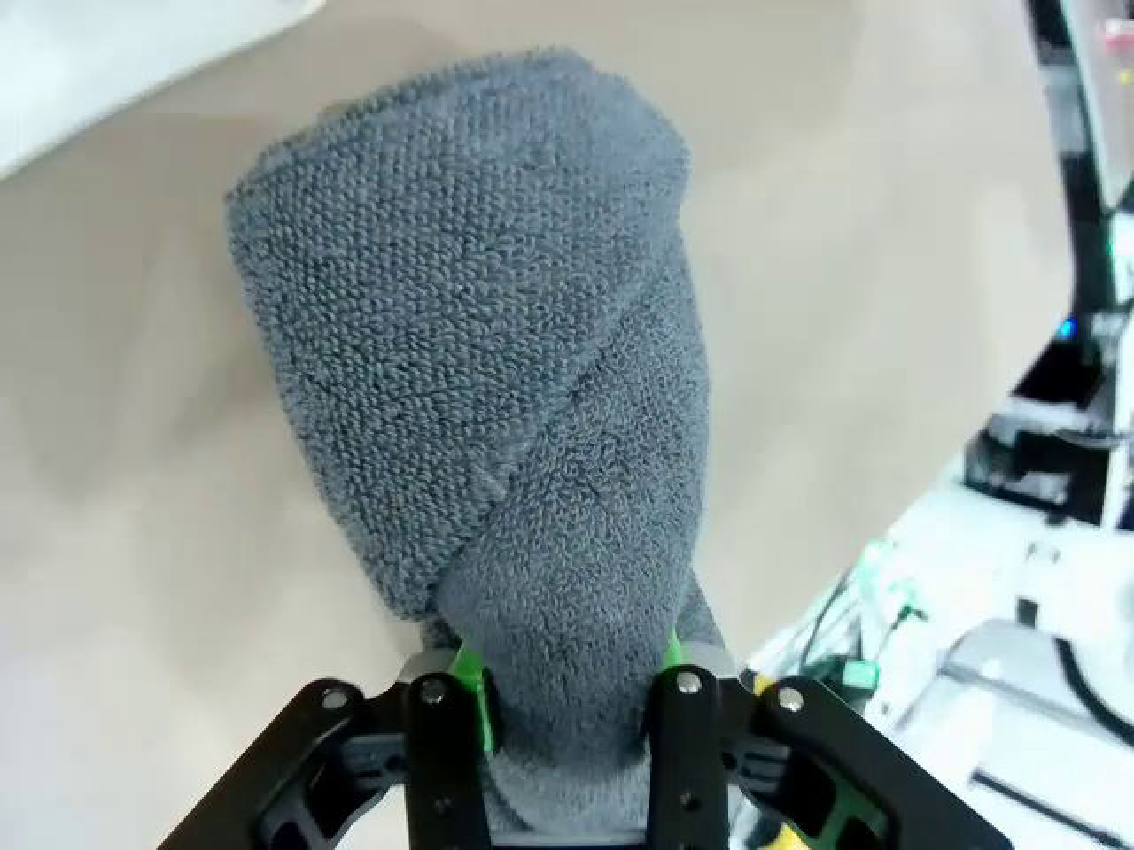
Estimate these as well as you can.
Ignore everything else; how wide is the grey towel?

Approximately 73 mm

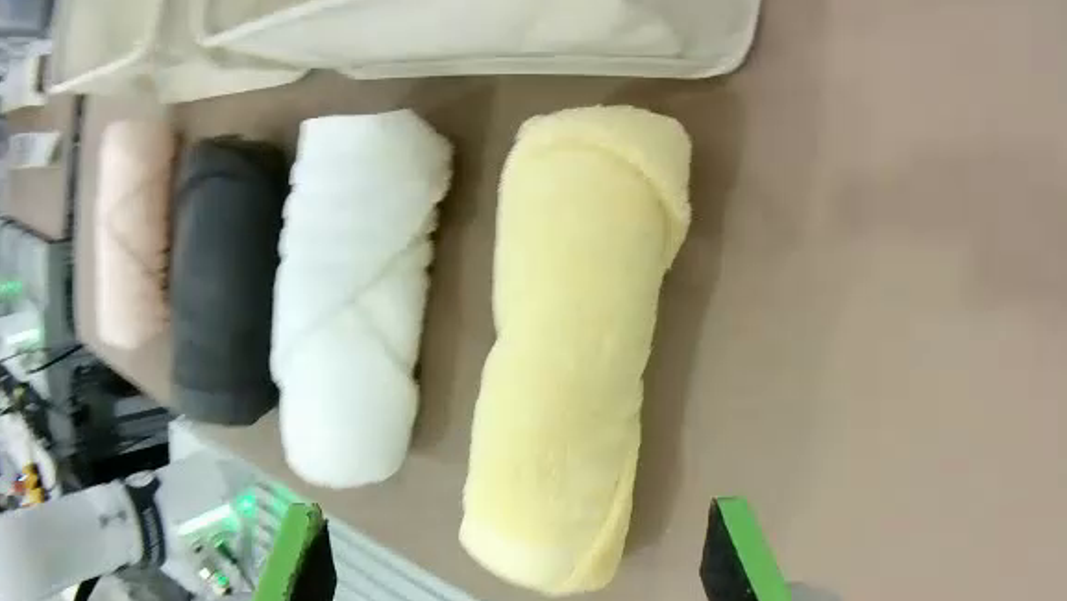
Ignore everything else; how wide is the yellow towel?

Approximately 66 mm

